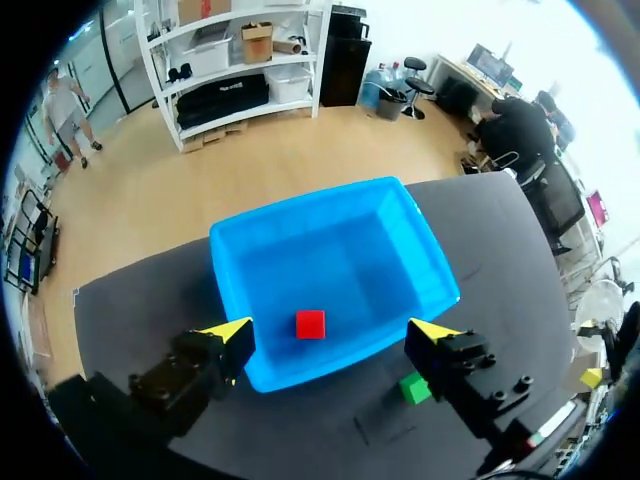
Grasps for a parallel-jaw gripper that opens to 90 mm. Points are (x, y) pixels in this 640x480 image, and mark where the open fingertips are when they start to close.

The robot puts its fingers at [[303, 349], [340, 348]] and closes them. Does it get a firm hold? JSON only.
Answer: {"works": false, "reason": "slips"}

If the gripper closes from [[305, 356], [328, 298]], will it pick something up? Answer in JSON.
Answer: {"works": false, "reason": "blocked"}

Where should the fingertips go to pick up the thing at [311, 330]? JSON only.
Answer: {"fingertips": [[287, 324], [331, 324]]}

